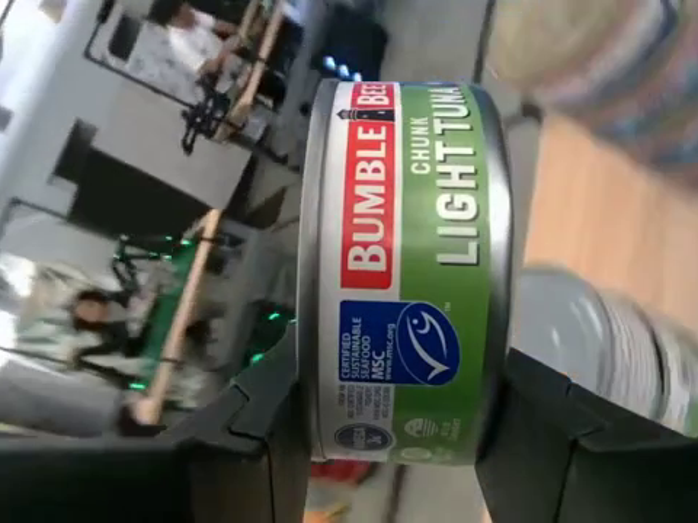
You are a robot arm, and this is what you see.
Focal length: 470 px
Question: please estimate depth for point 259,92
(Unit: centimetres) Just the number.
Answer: 355.8

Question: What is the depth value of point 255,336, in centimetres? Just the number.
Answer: 268.5

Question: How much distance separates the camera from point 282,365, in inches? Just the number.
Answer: 3.2

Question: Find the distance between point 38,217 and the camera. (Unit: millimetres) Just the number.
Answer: 3186

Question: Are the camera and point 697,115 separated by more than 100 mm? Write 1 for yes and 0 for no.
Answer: 1

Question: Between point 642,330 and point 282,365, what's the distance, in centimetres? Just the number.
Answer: 15.8

